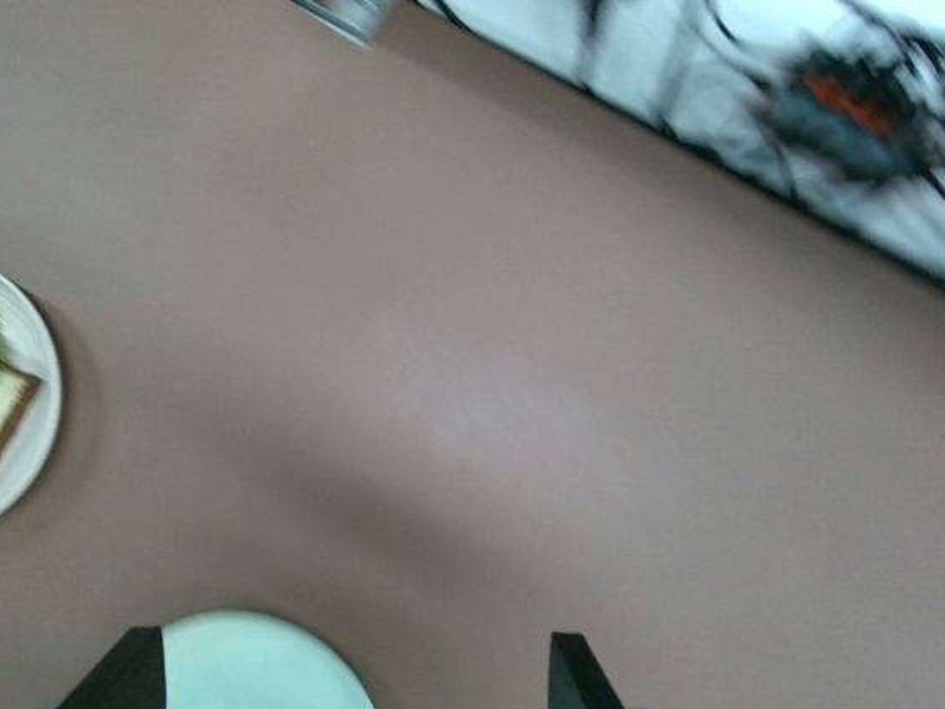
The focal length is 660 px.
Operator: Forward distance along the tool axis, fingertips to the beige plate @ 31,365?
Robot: about 11.9 inches
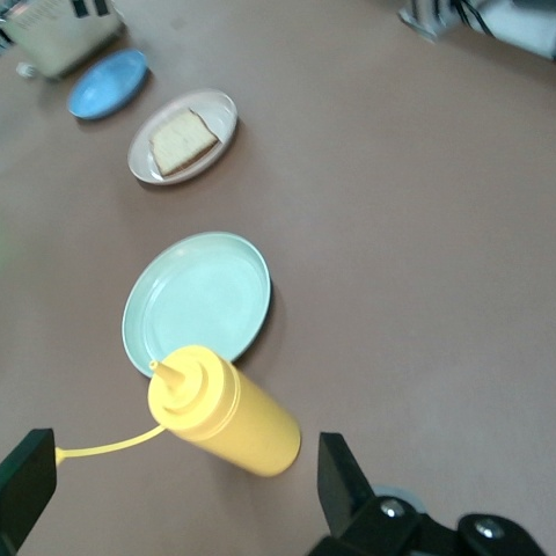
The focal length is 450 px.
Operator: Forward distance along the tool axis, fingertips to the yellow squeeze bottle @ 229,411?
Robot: about 5.2 inches
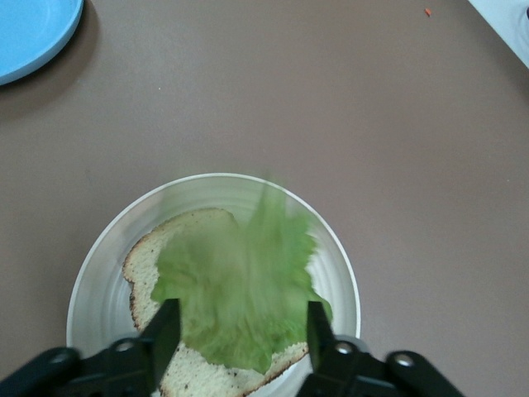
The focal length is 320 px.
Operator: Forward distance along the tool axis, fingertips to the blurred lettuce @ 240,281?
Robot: about 1.1 inches
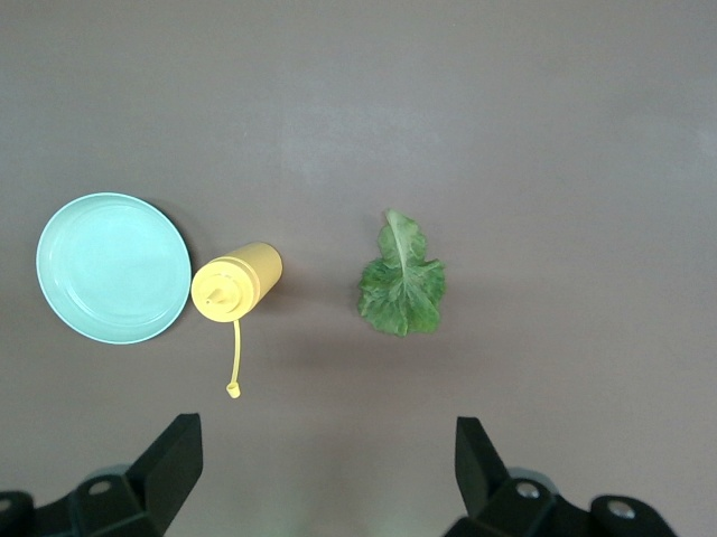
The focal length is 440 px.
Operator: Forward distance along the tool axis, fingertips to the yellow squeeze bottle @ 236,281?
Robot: about 10.1 inches
